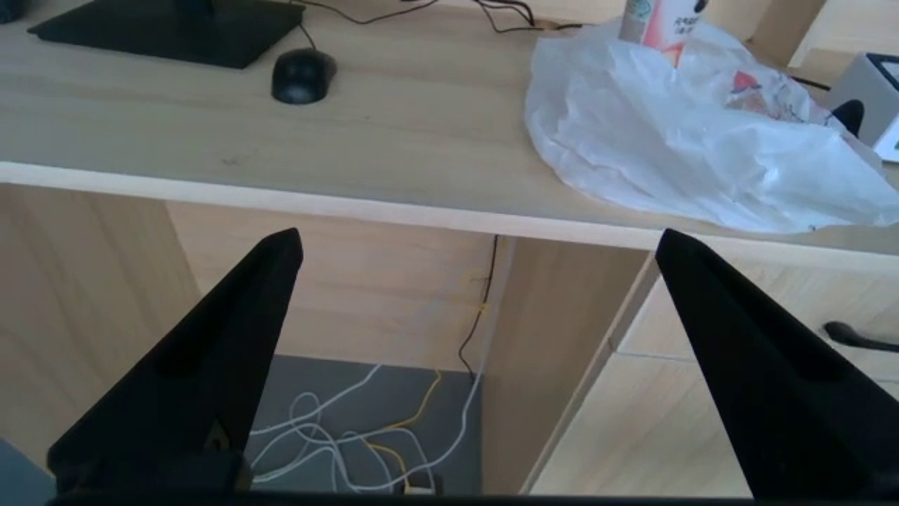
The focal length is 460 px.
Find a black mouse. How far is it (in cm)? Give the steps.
Location: (304, 72)
Endpoints: (273, 75), (332, 75)
Size in the image = 332 − 273 = 59 px
Physical size ≈ 5.2 cm
Depth = focal length × physical size / size in the image = 460 × 5.2 / 59 = 40.5 cm
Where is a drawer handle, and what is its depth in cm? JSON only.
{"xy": [840, 332], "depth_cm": 39.3}
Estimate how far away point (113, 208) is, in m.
0.76
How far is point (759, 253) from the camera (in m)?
0.34
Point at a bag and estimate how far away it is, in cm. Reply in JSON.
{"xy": [704, 141], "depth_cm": 27.0}
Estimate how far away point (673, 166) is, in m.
0.30
